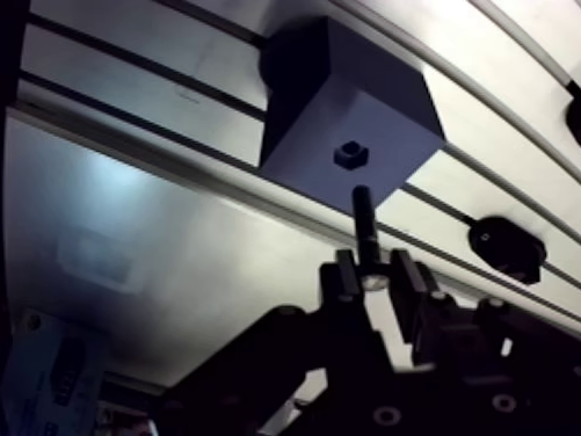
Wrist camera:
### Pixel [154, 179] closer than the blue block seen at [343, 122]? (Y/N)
N.

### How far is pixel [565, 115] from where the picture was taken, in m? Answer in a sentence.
The camera is separated from pixel [565, 115] by 0.279m.

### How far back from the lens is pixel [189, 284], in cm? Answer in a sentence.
Pixel [189, 284] has a depth from the camera of 44.7cm.

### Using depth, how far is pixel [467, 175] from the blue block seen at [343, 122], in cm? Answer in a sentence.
The distance from pixel [467, 175] to the blue block seen at [343, 122] is 16.2cm.

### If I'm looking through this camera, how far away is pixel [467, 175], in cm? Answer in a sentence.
From the viewpoint of this photo, pixel [467, 175] is 33.3cm away.

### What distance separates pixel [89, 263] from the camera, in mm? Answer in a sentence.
The depth of pixel [89, 263] is 429mm.

